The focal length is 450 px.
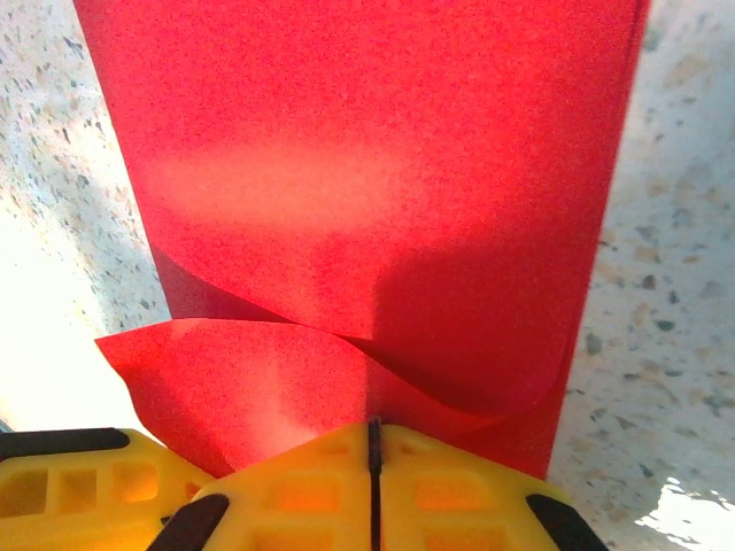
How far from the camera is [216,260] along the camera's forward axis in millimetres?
97

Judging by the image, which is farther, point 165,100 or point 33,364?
point 33,364

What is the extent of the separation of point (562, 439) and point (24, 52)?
0.144 meters

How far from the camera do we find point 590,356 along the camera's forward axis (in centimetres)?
6.1

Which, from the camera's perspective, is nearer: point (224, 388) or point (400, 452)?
point (400, 452)

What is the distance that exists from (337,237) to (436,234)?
0.018 m

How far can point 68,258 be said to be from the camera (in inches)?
5.77

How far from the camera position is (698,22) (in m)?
0.041

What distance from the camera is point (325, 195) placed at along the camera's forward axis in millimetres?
73

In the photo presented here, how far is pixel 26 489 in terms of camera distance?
10.1 centimetres

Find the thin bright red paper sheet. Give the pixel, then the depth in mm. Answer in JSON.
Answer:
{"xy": [379, 172], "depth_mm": 66}

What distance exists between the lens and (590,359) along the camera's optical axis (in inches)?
2.39

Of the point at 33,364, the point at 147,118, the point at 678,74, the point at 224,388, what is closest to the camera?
the point at 678,74

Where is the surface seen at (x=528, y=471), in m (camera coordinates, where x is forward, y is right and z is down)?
(0.075, 0.027, 0.032)

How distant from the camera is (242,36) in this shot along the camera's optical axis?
68mm

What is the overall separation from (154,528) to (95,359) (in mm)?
92

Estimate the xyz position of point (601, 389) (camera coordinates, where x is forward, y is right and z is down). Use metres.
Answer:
(0.062, 0.032, 0.015)

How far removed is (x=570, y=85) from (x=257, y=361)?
8.1cm
